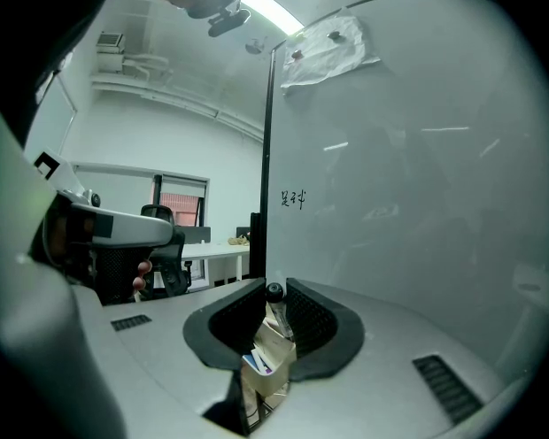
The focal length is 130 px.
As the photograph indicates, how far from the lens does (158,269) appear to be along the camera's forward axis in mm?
926

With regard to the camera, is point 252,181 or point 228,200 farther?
point 252,181

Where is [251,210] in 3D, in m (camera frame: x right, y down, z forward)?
(-0.437, -0.179, 2.554)

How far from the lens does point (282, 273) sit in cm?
22.5

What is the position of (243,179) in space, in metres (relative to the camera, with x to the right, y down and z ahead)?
(-0.596, -0.761, 2.430)

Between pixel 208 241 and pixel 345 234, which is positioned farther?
pixel 208 241

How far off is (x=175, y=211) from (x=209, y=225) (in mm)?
594

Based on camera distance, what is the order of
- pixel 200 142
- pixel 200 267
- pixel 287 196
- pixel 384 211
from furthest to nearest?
pixel 200 267, pixel 200 142, pixel 287 196, pixel 384 211

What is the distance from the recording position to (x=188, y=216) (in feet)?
6.536

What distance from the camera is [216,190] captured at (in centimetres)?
212.2

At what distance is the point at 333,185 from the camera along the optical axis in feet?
0.539

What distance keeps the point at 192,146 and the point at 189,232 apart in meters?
1.369

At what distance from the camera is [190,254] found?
1.355 m

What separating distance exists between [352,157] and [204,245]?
79.26 inches

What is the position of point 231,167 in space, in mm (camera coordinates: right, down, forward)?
(-782, -939, 2273)

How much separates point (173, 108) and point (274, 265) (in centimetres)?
280.6

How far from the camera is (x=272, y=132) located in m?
0.246

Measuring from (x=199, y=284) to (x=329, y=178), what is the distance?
255.7cm

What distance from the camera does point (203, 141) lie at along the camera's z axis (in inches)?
74.83

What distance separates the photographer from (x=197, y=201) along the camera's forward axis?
2070mm

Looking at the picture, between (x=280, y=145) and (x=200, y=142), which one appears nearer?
(x=280, y=145)

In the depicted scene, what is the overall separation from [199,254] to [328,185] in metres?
1.626

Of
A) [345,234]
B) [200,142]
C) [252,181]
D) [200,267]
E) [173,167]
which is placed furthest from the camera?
[252,181]
